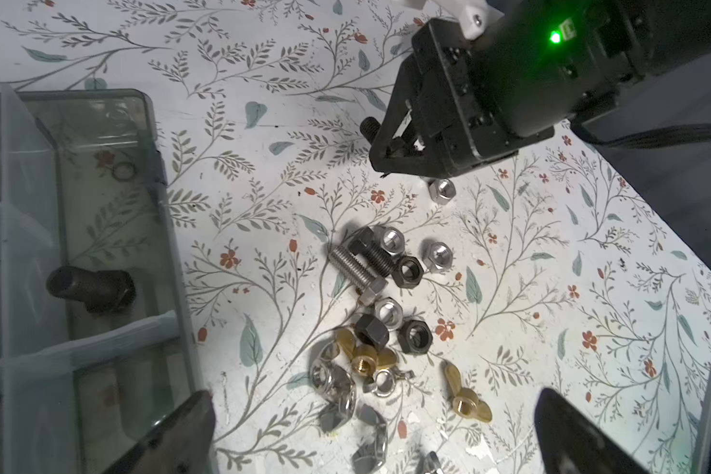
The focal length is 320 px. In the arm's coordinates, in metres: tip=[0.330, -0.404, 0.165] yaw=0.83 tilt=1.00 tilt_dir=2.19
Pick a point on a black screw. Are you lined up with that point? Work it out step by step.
Black screw: at (90, 287)
Where the gripper would land if it went straight down: (302, 414)
Gap right in the image ≈ -0.125 m
Gap up in the image ≈ 0.057 m
Image right, in the arm's axes = (cos(yaw), sin(yaw)) = (cos(0.83), sin(0.83)) = (0.675, 0.738)
Image up, in the arm's axes = (-sin(yaw), cos(yaw)) = (-0.738, 0.675)
Move = gap right * image right + gap up * image up = -0.125 * (0.675, 0.738) + 0.057 * (-0.738, 0.675) = (-0.126, -0.054) m
New position = tip + move = (0.330, -0.404) + (-0.126, -0.054) = (0.204, -0.458) m
Distance to move = sqrt((-0.126)^2 + (-0.054)^2) = 0.137 m
Lined up (within 0.02 m)? 0.137 >= 0.02, so no
